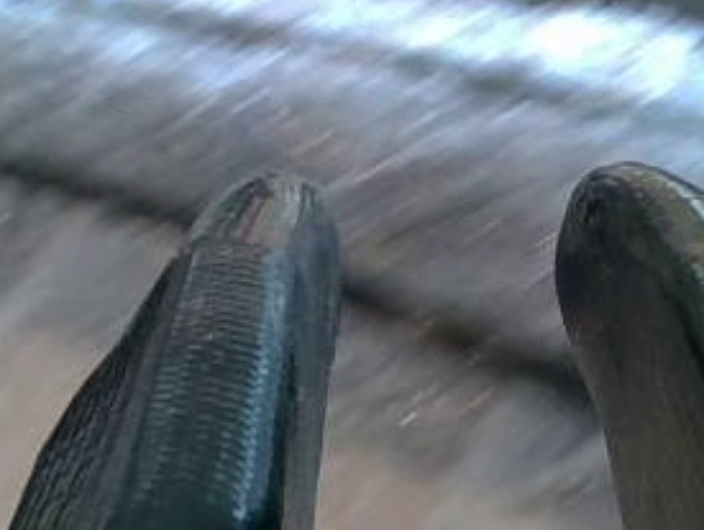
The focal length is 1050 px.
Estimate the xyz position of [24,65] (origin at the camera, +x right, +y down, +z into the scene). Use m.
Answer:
(-0.093, -0.057, 0.288)

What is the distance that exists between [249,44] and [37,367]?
0.349ft

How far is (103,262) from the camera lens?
28.6 cm

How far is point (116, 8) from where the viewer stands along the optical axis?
29.6 centimetres

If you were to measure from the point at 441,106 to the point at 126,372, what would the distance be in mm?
175

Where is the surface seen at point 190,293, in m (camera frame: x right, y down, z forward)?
(-0.011, 0.002, 0.072)

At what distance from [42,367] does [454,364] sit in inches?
4.70

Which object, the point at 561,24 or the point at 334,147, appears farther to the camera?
the point at 561,24

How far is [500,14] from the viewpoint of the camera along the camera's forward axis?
0.285 metres

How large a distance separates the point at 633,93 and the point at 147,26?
133 mm

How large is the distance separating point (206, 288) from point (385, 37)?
0.205m

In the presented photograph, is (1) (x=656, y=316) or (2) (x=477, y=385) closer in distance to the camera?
(1) (x=656, y=316)

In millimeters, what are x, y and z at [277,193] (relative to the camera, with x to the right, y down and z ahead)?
(-6, -6, 86)

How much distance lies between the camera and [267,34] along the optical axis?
27.0 centimetres

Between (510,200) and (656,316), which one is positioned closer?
(656,316)

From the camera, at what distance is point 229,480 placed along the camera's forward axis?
0.059m

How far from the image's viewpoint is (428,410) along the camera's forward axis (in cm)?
23.8

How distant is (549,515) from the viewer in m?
0.222

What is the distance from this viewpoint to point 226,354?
66 millimetres

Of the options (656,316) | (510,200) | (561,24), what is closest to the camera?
(656,316)

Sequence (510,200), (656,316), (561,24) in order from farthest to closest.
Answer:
(561,24)
(510,200)
(656,316)

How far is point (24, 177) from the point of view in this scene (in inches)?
11.81

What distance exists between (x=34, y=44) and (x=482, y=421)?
6.41 inches
